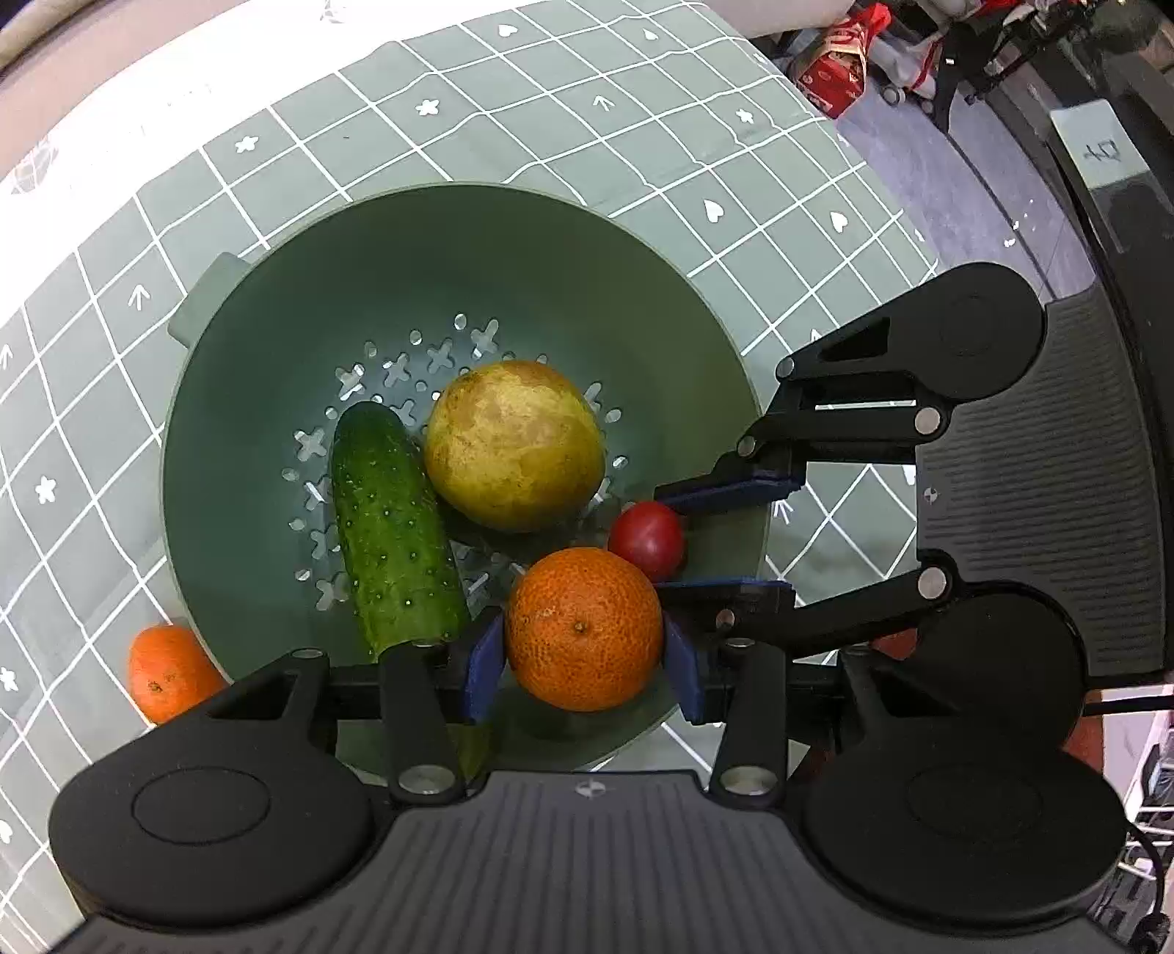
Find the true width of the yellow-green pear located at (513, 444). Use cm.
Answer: Around 6.3 cm
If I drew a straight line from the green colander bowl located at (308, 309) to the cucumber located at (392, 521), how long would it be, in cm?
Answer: Around 8.5 cm
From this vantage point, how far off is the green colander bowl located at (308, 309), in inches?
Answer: Around 6.7 in
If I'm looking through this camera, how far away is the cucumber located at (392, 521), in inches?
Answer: Around 6.4 in
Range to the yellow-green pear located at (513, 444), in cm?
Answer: Around 17.6 cm
